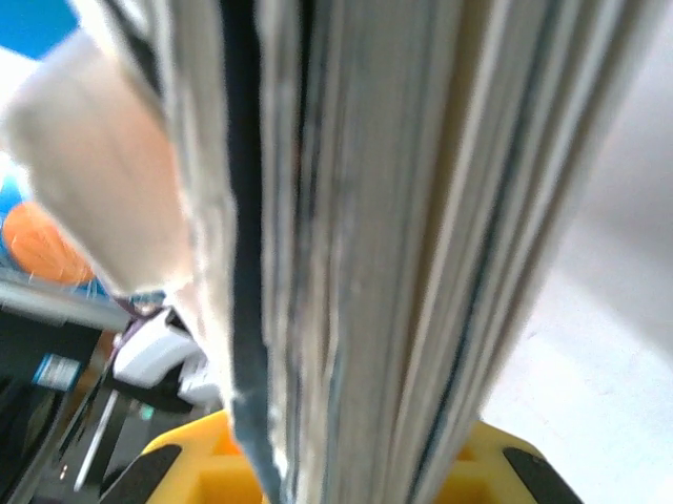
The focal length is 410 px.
Let me check the distance from point x=629, y=99 to point x=137, y=334. Use cm. Answer: 52.8
From this vantage point, how far off is point x=137, y=334 (cm)? Answer: 44.5
Work out how far point x=672, y=108 is from the camera's viewpoint. Use cm. Answer: 31.7
Measure the straight-line distance from point x=640, y=236 to point x=646, y=239. Use cm. Answer: 0.5
Is point x=611, y=338 further away from the camera than point x=629, y=99? Answer yes or no. Answer: no
Is point x=640, y=354 more distant from the camera than 20cm? Answer yes or no. Answer: yes
Could you estimate how far point x=646, y=239 is from the camera (cm)? Answer: 30.2
